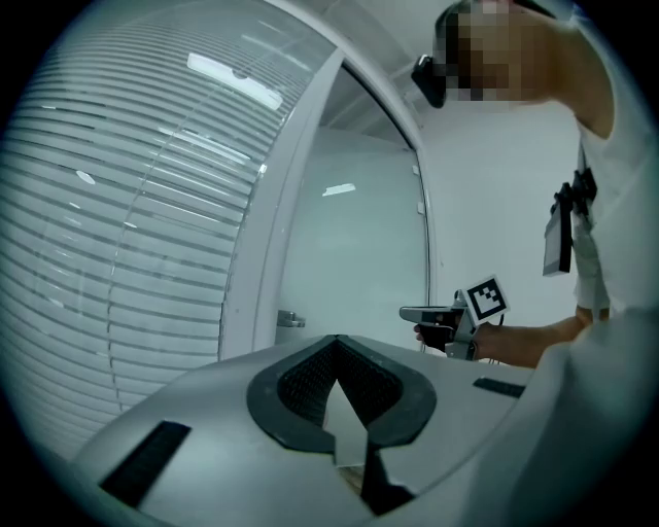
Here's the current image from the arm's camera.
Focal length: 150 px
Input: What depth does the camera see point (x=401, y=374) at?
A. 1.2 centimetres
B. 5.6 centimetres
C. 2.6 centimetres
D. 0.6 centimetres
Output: B
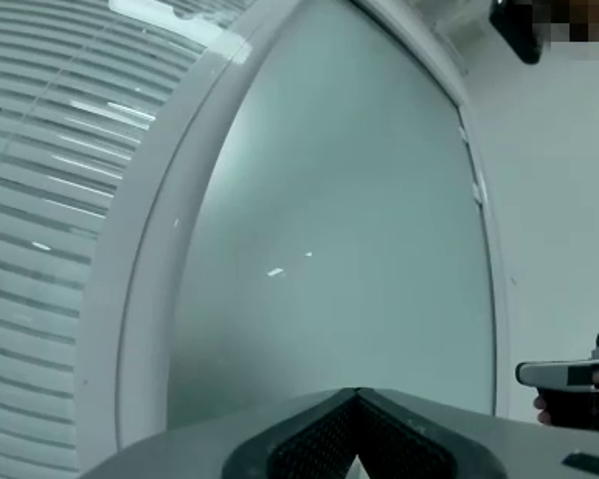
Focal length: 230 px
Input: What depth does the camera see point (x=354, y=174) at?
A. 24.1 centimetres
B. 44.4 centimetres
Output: B
